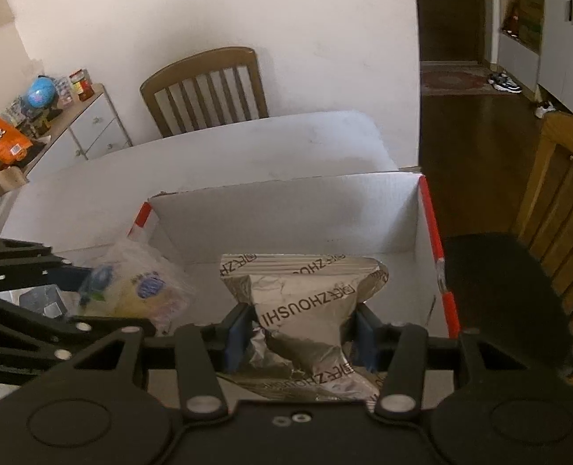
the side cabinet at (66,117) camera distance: 104 cm
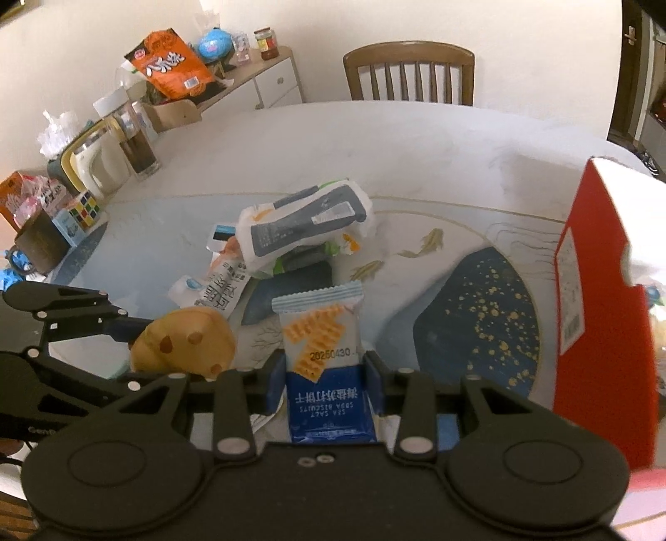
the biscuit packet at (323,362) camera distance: 14 cm
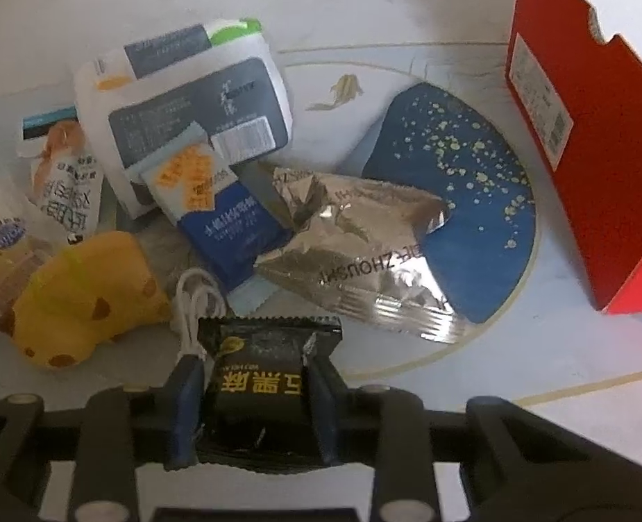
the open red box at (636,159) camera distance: 20 cm
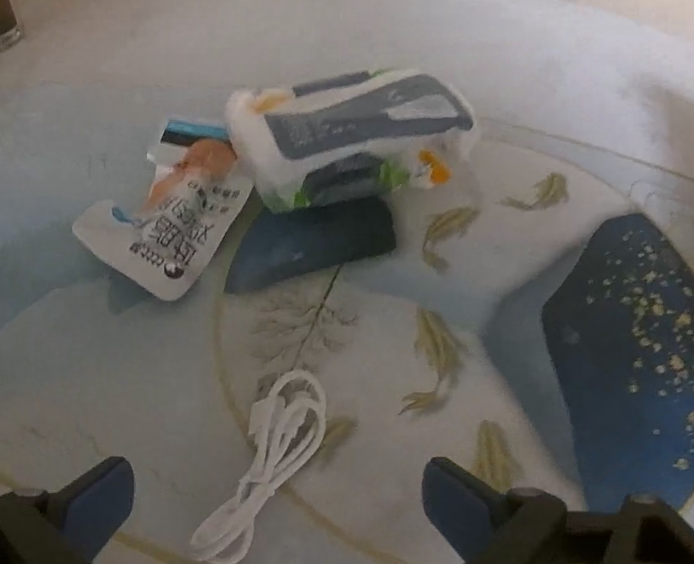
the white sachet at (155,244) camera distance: 24 cm
